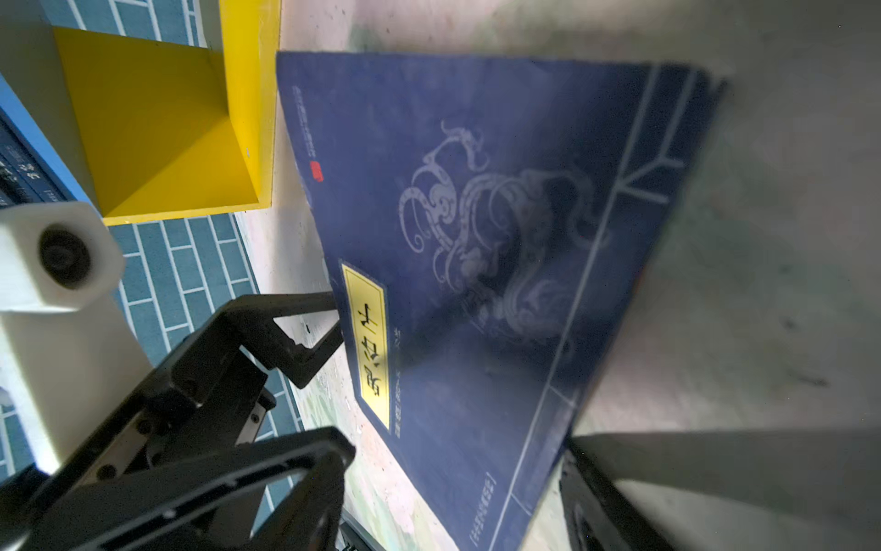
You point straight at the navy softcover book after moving 1.2cm right and 7.6cm up.
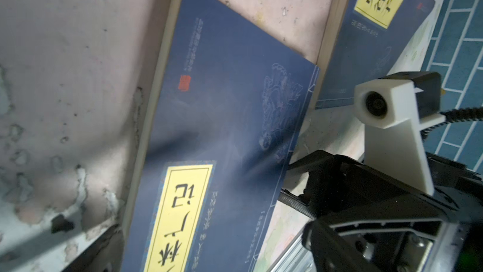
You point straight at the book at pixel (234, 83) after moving 1.2cm right and 5.2cm up.
